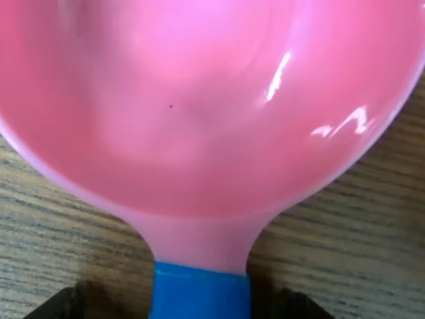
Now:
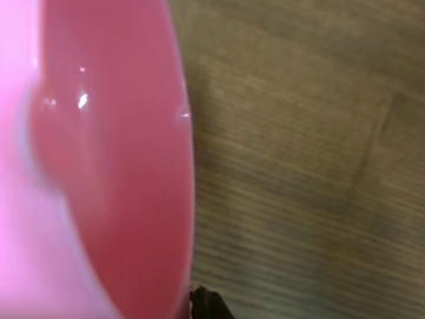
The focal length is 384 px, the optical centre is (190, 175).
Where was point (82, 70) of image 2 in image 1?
out of view
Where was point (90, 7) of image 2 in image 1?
out of view
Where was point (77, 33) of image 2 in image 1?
out of view
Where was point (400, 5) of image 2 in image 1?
out of view
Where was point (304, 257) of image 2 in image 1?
[392, 180]
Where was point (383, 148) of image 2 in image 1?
out of view
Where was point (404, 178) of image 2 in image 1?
out of view
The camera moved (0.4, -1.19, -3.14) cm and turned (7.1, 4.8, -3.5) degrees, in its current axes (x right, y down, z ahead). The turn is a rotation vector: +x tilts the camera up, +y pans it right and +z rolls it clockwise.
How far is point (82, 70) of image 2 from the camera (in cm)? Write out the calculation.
Match in image 1: out of view, so can't triangulate
Depth by eye ~ 10.7 cm
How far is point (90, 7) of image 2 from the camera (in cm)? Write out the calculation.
Match in image 1: out of view, so can't triangulate
Depth by eye ~ 10.6 cm
